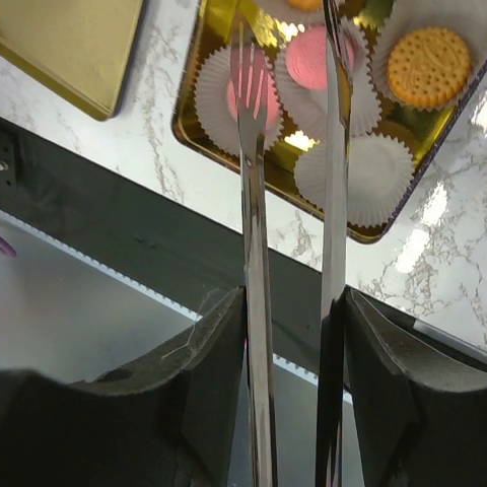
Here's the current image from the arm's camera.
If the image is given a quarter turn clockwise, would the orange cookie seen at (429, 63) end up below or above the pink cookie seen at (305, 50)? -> below
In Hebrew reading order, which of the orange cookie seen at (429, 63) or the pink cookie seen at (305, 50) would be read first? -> the orange cookie
